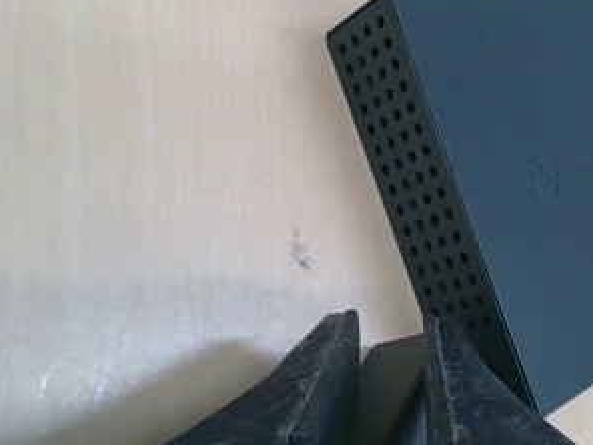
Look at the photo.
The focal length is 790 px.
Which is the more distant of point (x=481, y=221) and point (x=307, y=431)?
point (x=481, y=221)
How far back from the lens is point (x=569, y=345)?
~0.152 metres
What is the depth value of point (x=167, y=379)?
~0.134 metres
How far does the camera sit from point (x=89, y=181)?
~0.134 metres
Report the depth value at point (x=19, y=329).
~0.124 metres
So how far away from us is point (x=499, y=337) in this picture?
~0.146 metres
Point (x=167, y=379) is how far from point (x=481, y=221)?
~0.065 metres
